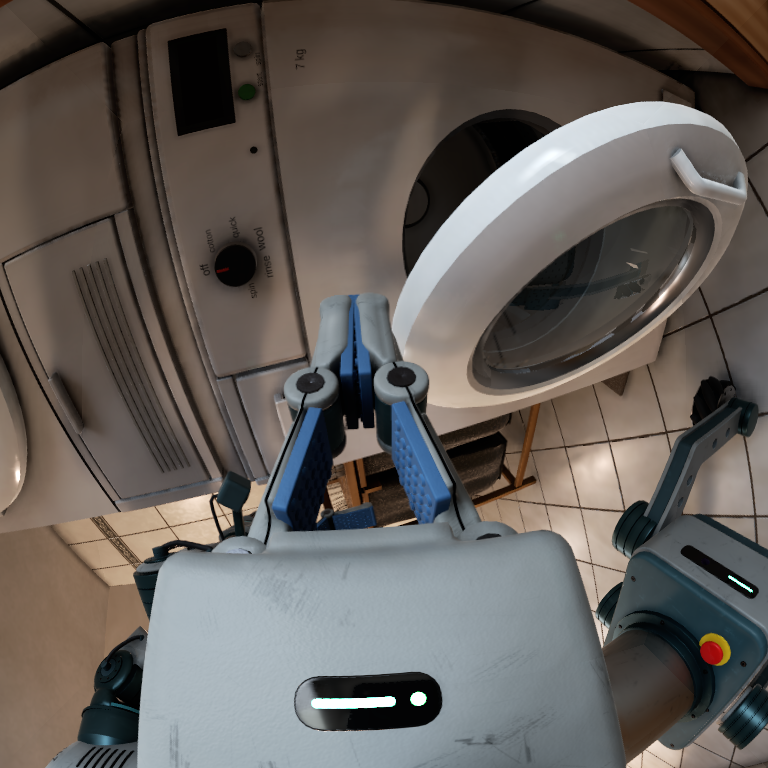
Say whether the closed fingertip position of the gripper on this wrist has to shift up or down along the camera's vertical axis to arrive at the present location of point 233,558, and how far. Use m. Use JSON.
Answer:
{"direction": "down", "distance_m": 0.043}

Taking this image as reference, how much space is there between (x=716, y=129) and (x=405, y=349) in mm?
299

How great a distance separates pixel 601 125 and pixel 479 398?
0.315 metres

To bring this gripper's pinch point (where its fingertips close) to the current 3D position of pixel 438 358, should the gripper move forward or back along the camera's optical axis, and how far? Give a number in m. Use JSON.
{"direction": "forward", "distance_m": 0.170}

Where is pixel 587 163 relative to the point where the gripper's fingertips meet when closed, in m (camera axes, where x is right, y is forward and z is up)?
(0.122, 0.033, 0.107)

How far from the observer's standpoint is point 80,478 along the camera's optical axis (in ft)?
1.322

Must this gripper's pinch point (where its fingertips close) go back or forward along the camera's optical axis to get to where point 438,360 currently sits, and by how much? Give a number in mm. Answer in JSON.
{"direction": "forward", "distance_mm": 174}

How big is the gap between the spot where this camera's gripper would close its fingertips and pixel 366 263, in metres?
0.278

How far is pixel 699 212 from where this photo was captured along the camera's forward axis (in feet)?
0.750

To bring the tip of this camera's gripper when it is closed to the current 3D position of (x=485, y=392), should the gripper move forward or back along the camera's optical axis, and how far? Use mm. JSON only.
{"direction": "forward", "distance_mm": 281}

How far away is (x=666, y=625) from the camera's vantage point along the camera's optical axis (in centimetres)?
30.8

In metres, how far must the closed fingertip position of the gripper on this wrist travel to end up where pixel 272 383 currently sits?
0.313

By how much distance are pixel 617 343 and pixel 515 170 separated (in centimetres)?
36.4

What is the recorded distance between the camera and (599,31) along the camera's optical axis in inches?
12.87

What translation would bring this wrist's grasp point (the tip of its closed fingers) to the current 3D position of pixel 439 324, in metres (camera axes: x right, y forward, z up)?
(0.049, 0.131, 0.027)

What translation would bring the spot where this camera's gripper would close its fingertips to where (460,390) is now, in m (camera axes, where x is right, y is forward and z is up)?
(0.087, 0.248, -0.021)

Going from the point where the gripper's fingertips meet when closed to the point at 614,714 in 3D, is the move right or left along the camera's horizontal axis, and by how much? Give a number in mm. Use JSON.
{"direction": "right", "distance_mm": 42}

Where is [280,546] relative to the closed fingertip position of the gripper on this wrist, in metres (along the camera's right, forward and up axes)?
(-0.008, -0.076, -0.042)

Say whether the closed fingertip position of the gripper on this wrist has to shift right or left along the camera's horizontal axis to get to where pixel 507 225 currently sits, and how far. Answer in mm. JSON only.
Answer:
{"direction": "right", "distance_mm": 80}

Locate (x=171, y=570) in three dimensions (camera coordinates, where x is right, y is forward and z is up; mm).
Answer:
(-34, 50, -30)
